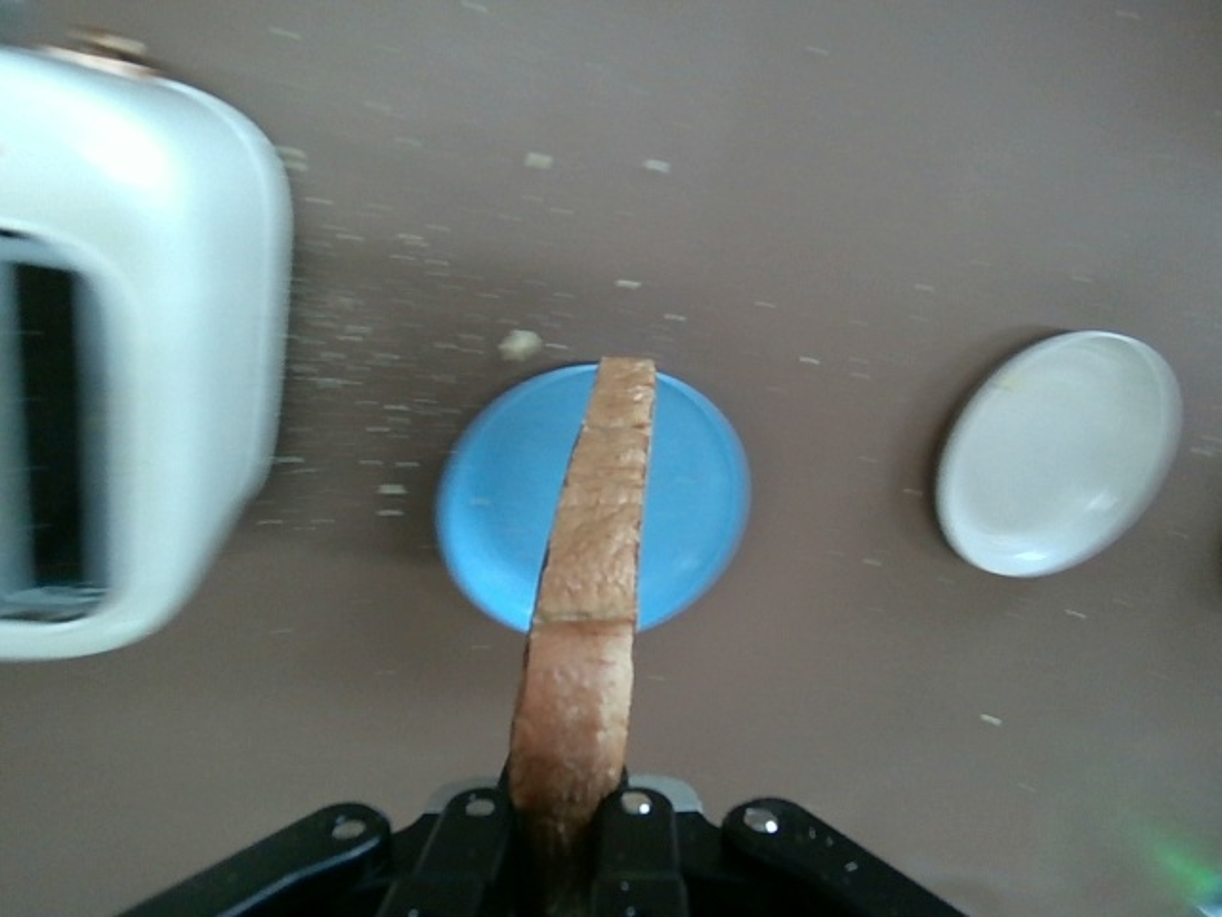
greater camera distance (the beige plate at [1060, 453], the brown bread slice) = the beige plate
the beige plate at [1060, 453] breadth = 204 millimeters
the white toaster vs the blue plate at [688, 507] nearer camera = the white toaster
